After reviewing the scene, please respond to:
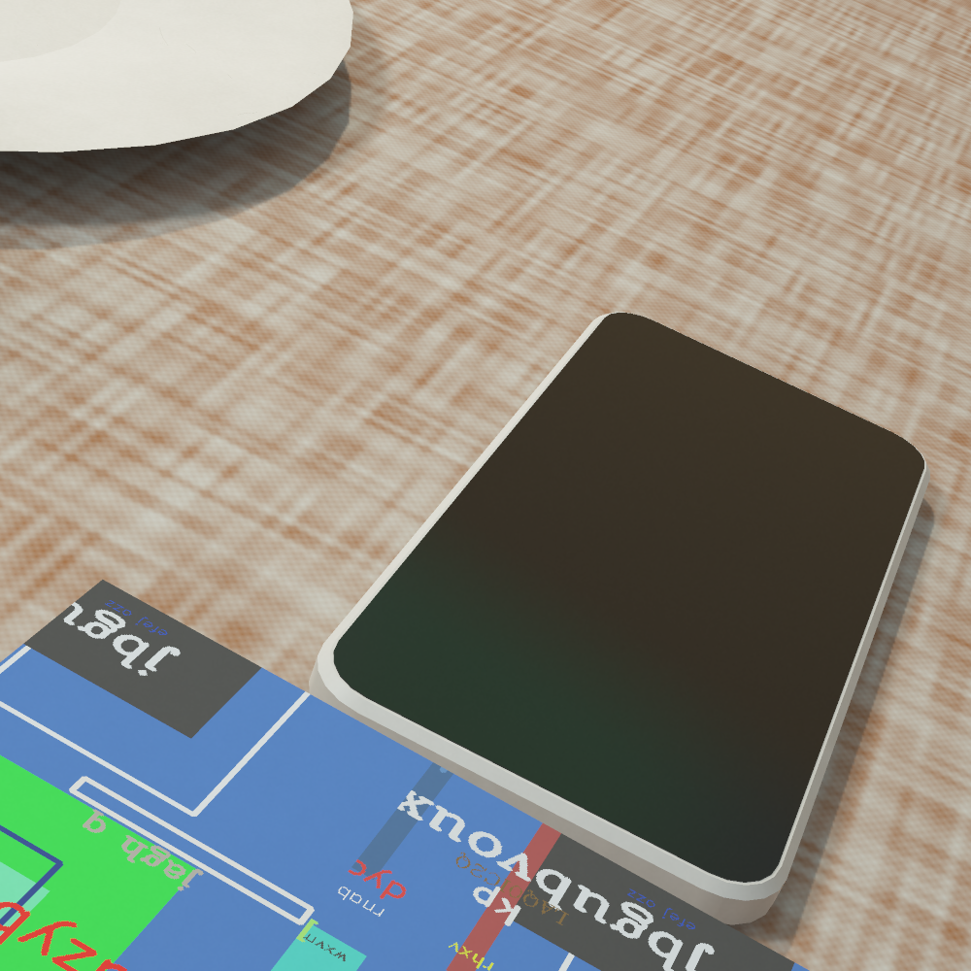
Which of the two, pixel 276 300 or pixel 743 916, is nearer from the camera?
pixel 743 916

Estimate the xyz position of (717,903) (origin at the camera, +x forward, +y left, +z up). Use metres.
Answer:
(0.272, -0.032, -0.058)

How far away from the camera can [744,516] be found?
35.4 cm

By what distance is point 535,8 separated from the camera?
1.868 feet

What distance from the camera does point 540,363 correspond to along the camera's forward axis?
39.4 centimetres

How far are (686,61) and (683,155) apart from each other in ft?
0.238

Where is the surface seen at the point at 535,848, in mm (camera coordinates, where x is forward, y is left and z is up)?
(229, -6, -43)

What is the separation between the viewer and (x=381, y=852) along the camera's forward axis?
8.67 inches

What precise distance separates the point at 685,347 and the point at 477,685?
0.437 ft

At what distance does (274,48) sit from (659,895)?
0.910 feet

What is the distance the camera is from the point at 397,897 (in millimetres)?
215

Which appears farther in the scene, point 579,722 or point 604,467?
point 604,467

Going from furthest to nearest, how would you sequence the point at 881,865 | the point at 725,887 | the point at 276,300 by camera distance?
the point at 276,300
the point at 881,865
the point at 725,887

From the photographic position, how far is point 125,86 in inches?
16.27

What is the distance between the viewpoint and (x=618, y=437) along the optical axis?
36.3 centimetres

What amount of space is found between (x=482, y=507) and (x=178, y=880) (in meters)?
0.132

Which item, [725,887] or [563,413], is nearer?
[725,887]

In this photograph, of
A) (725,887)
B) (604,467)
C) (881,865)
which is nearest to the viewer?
(725,887)

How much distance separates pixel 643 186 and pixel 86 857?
0.313 metres

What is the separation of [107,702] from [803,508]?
0.566 ft

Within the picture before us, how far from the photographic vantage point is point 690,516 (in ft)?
1.142

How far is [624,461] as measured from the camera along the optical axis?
1.170 ft

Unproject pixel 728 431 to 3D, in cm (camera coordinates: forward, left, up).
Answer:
(37.8, -4.7, 1.0)
